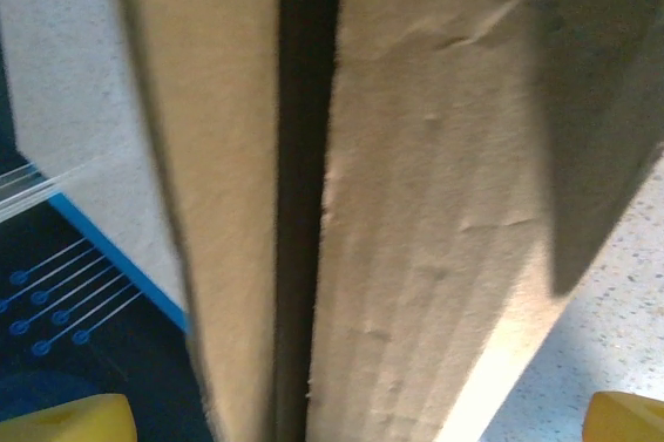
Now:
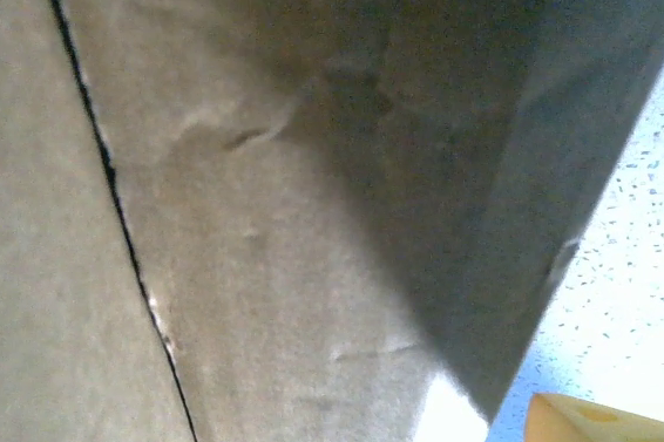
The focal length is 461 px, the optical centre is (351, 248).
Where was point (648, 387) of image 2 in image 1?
[662, 338]
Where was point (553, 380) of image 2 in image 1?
[568, 321]
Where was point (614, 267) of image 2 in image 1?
[653, 206]
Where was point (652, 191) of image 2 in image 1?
out of view
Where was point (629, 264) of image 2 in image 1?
out of view
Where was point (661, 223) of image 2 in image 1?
out of view
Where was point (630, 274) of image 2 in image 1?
out of view
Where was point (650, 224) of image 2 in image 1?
out of view
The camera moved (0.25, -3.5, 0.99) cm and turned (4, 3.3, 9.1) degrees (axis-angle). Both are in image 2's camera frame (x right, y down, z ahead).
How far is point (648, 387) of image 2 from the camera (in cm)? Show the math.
Match in image 1: (662, 338)
Lens distortion: small
Without the rotation = (662, 338) rotated by (-4, -3.3, -9.1) degrees = (641, 320)
Disparity in y = 320 - 387 = -67 px
Pixels from centre = 320 - 248 = 72 px
Depth = (focal length * move down - pixels from centre * move ahead) / disparity = (461 * (-3.5) - 72 * 0.99) / (-67) = (-1613.5 - 71.28) / (-67) = -1684.78 / (-67) = 25.1 cm
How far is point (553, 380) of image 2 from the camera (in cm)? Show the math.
Match in image 1: (568, 321)
Lens distortion: small
Without the rotation = (568, 321) rotated by (-4, -3.3, -9.1) degrees = (550, 319)
Disparity in y = 319 - 380 = -61 px
Pixels from centre = 319 - 248 = 71 px
Depth = (focal length * move down - pixels from centre * move ahead) / disparity = (461 * (-3.5) - 71 * 0.99) / (-61) = (-1613.5 - 70.29) / (-61) = -1683.79 / (-61) = 27.6 cm
